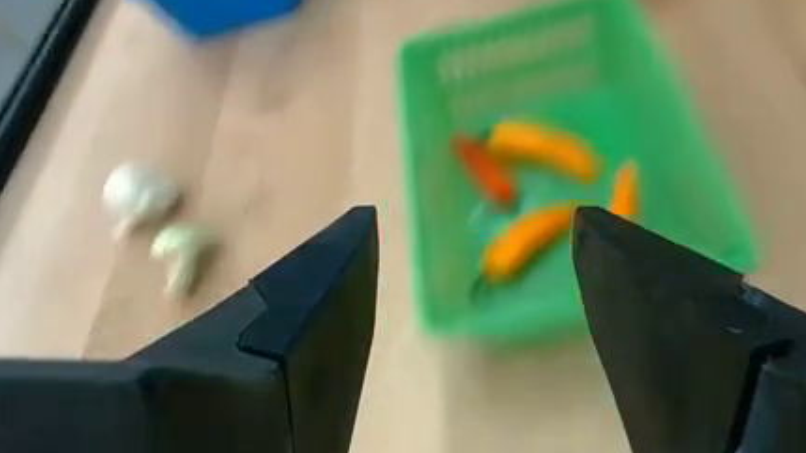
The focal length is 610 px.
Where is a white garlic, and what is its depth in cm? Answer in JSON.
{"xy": [141, 194], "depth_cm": 33.3}
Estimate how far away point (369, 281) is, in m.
0.095
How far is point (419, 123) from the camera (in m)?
0.281
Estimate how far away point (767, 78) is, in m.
0.299
